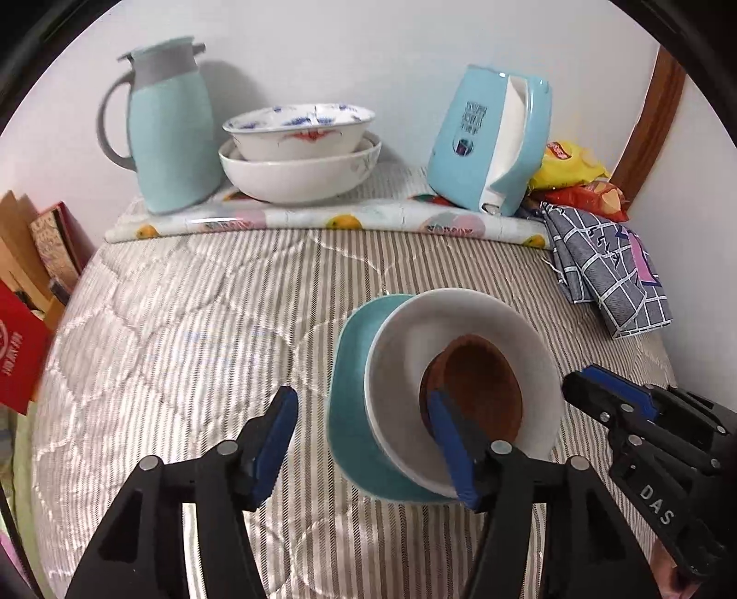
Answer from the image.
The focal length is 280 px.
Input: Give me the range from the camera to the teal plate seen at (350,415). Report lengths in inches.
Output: 6.1in
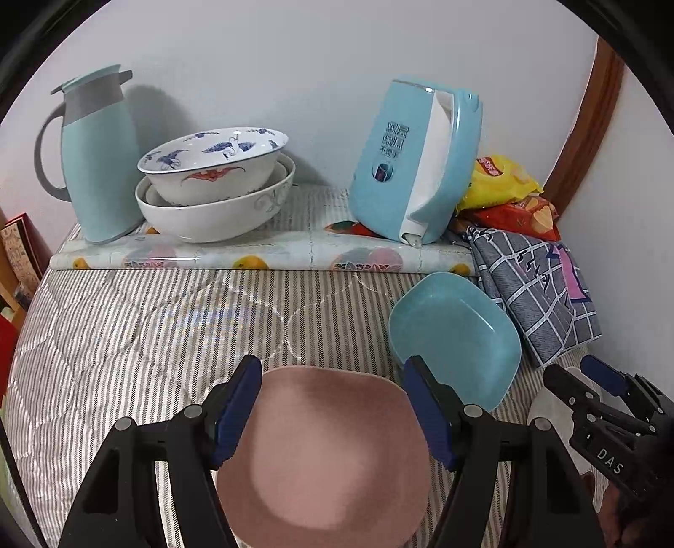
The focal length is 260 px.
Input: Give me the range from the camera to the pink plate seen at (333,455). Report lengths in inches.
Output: 6.5in
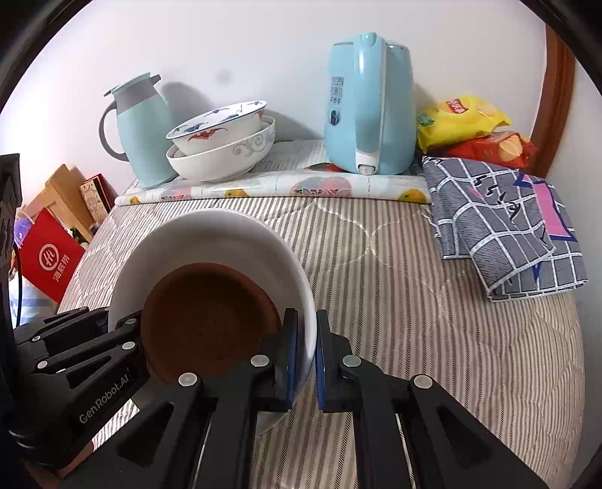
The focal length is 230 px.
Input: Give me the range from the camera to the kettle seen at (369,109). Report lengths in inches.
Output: 7.6in
